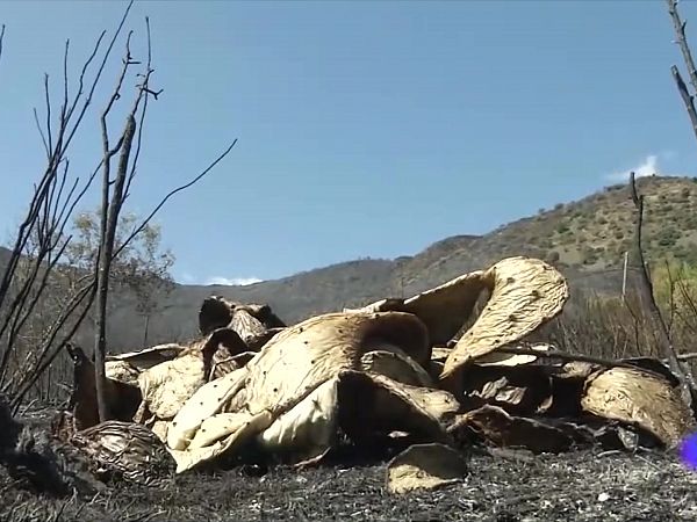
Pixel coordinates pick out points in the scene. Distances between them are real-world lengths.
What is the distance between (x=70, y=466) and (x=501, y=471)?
1453mm

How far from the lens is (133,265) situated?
2465cm

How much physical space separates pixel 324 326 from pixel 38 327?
3.62 metres

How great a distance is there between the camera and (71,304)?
340cm

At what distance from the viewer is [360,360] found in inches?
149

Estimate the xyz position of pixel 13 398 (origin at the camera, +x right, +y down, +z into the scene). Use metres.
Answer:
(-1.17, 0.48, 3.19)

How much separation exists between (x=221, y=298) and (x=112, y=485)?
2310 millimetres

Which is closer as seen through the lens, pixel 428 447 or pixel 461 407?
pixel 428 447

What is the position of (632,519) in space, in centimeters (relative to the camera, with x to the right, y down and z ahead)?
(77, 70, 250)

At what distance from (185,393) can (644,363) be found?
215cm

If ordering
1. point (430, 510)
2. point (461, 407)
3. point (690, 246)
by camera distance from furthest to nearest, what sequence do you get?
1. point (690, 246)
2. point (461, 407)
3. point (430, 510)

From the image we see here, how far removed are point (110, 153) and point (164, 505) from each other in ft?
5.84

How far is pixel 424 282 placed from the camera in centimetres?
4106

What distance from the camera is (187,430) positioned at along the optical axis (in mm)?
3791

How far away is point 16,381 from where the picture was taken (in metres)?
3.36

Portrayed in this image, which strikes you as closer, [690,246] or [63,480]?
[63,480]

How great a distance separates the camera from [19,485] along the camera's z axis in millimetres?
2813

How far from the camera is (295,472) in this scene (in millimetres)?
3433

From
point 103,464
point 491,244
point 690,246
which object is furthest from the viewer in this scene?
point 491,244

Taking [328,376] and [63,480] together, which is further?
[328,376]

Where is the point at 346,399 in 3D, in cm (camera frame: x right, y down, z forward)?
(-1, 55, 362)

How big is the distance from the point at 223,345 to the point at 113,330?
9.28m

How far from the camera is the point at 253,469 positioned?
11.5 feet
